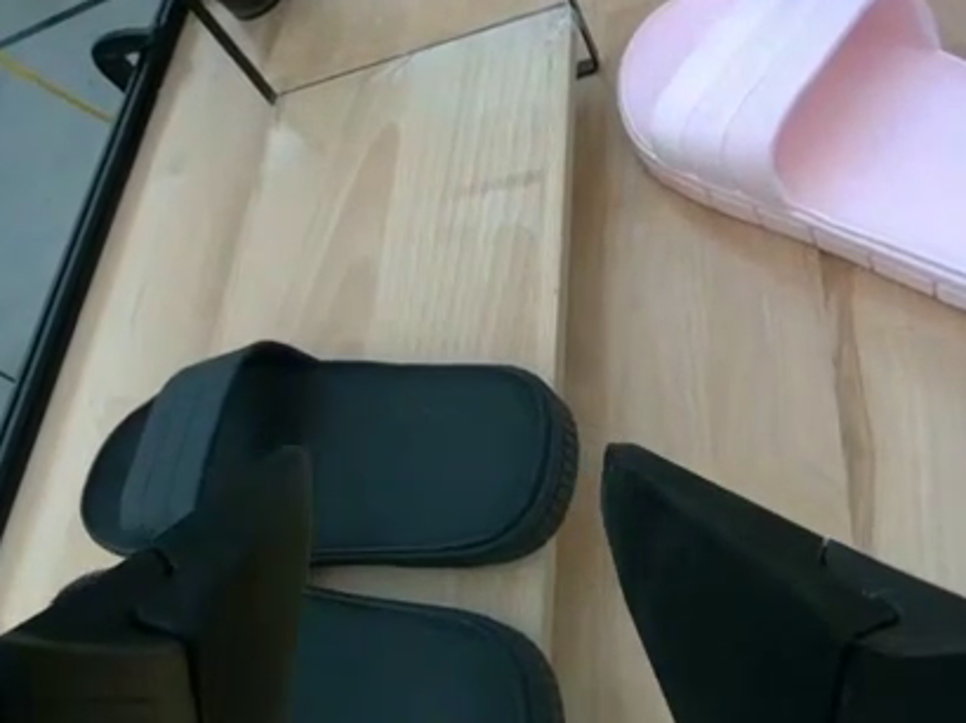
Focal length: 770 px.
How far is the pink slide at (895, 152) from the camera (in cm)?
32.1
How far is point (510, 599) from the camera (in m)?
0.280
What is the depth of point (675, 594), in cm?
8.4
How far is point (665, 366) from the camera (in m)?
0.340
